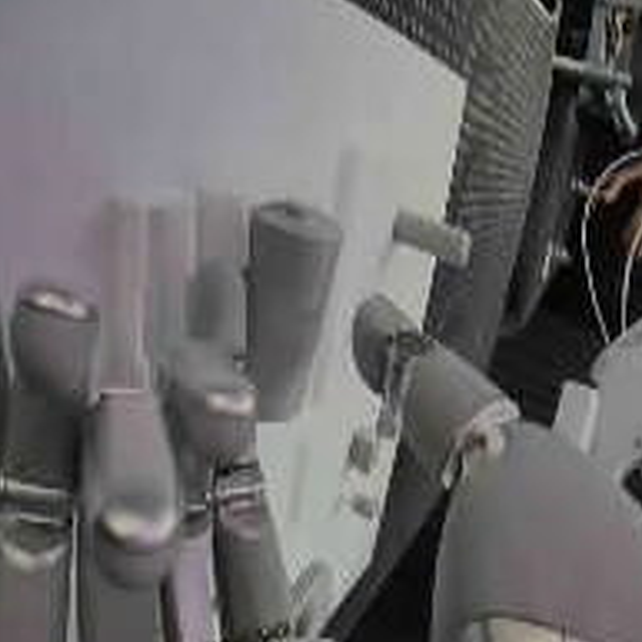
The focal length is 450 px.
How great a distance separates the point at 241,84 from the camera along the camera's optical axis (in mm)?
138

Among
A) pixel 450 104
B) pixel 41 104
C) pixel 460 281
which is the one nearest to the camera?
pixel 41 104

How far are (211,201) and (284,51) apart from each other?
5.2 cm

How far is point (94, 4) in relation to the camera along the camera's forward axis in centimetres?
9.3

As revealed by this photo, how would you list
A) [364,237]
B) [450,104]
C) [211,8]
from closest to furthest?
1. [211,8]
2. [364,237]
3. [450,104]

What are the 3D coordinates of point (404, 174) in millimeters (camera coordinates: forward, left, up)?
(252, -48, 68)

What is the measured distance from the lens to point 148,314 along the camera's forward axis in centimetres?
13.2

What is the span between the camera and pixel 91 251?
4.35 inches

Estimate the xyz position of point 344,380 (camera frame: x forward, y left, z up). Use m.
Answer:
(0.255, -0.014, -0.028)

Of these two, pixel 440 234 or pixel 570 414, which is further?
pixel 570 414

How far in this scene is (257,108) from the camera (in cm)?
14.7

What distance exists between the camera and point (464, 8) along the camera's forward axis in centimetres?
27.7

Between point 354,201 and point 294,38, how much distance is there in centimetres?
7.4

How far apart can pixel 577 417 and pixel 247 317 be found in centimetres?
31.1

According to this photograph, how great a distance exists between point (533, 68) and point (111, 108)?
0.54 m

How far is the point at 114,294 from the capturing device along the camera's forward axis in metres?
0.12

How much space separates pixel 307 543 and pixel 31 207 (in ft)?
0.81

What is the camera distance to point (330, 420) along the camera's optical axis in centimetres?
25.6

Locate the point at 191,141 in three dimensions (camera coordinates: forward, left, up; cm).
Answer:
(12.9, 3.9, 4.4)

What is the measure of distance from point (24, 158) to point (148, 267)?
46 mm

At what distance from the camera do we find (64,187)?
10.0cm

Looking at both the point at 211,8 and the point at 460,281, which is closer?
the point at 211,8
